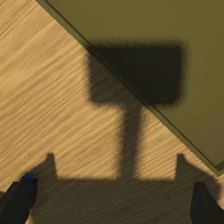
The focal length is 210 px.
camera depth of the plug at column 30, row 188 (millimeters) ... 202
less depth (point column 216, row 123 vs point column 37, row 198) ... point column 216, row 123
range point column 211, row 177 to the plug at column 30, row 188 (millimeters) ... 171
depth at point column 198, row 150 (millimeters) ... 172
